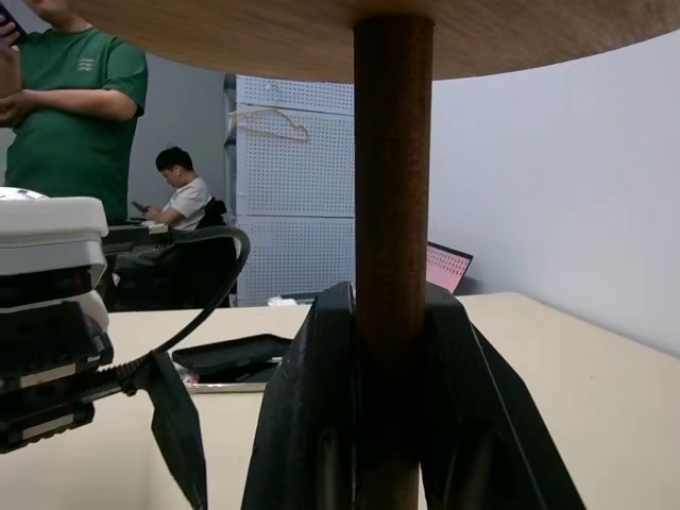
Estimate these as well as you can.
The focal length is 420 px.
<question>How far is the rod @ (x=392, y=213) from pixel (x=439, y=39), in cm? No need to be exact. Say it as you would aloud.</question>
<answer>Four centimetres.</answer>
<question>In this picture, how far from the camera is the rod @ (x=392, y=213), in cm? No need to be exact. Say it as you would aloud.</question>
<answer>Seven centimetres.</answer>
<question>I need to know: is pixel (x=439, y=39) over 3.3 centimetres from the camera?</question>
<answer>Yes.</answer>
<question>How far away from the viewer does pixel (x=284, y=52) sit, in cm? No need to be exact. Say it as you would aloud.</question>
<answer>Nine centimetres.</answer>
